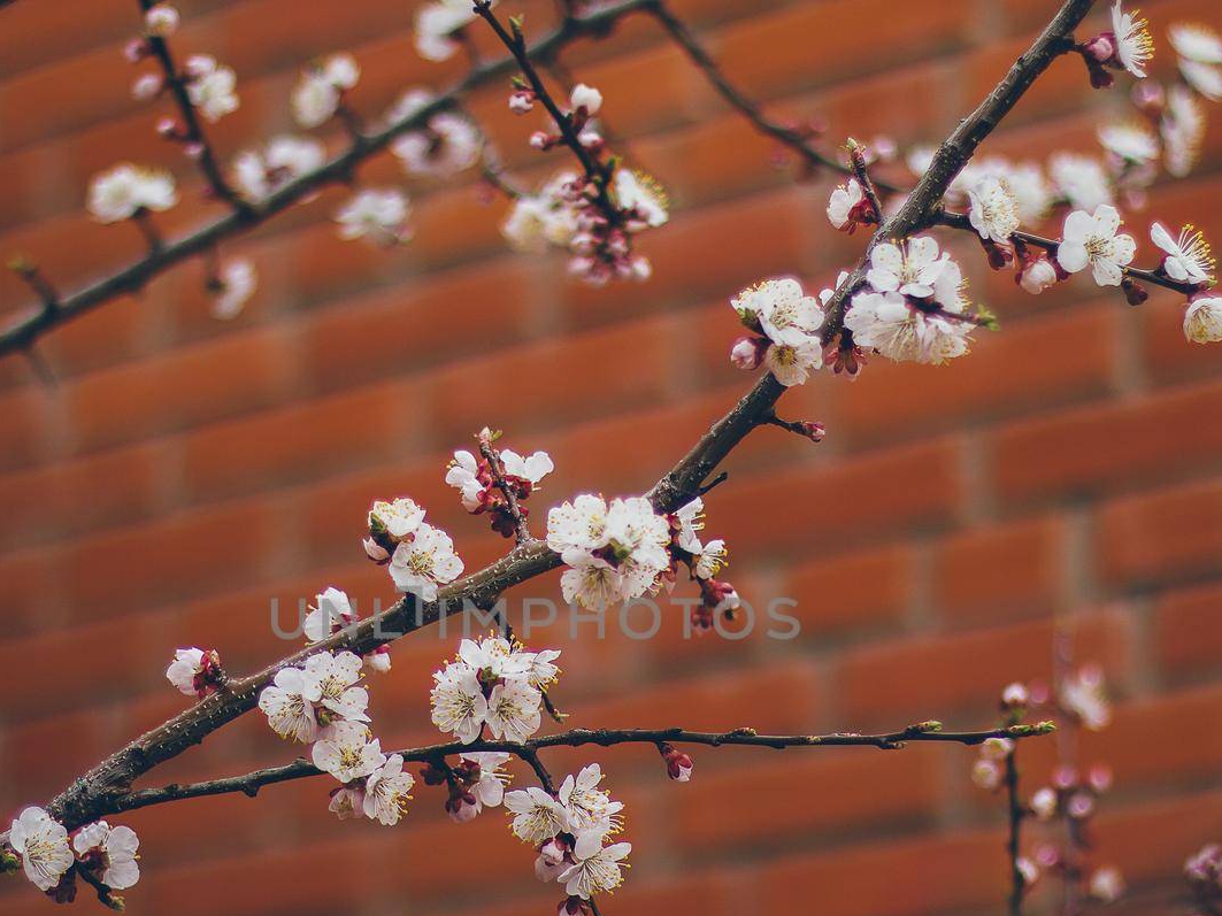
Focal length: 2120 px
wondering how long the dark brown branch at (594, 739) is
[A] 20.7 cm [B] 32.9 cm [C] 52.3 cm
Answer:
B
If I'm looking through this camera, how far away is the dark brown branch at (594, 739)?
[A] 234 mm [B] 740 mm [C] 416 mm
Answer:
B
